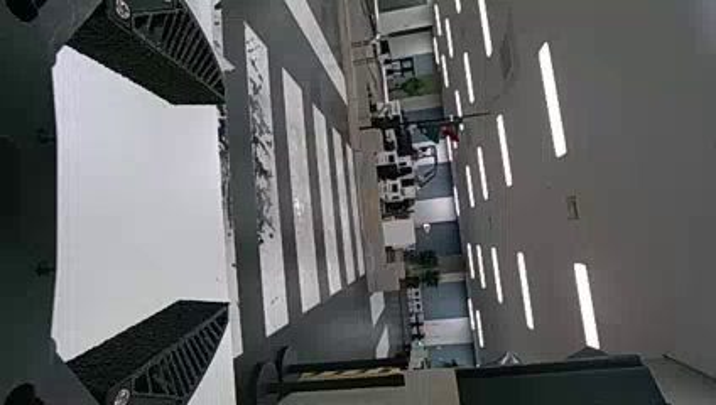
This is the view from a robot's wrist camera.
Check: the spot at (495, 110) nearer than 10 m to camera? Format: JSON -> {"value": true}
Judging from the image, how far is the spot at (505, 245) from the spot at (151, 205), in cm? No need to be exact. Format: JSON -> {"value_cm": 743}
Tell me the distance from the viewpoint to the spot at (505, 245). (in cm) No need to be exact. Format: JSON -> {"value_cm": 720}
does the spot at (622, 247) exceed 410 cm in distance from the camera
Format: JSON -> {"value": false}
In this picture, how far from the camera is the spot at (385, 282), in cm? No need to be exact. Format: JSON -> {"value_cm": 665}
